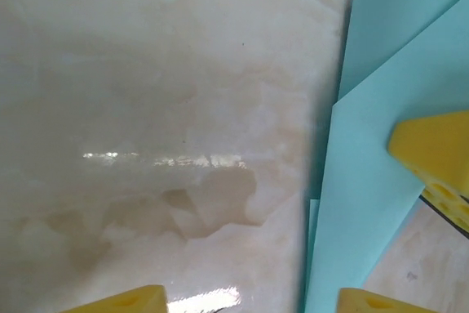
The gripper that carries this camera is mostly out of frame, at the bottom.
**How far forward until the jaws are level with the paper plane at (378, 183), in metres? No need to be exact.**
0.07 meters.

**By how much, and which way, is the paper plane at (378, 183) off to the side of the gripper, in metres? No need to be exact.**
0.06 meters right.

